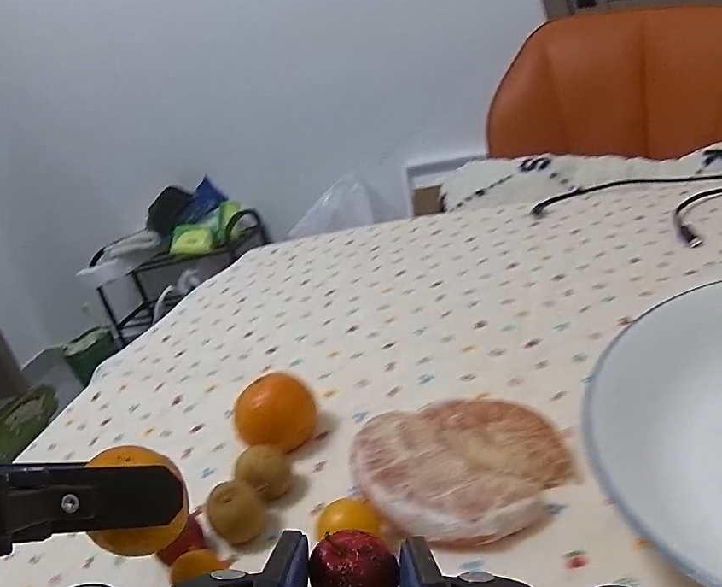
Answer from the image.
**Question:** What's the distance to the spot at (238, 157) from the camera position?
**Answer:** approx. 203.8 cm

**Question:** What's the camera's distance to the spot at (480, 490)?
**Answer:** approx. 22.6 cm

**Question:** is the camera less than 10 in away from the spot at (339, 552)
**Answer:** yes

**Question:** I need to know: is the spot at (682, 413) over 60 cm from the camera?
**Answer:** no

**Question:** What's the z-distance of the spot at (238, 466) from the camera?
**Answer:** approx. 27.8 cm

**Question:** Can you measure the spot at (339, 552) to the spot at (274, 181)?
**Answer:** approx. 197.8 cm

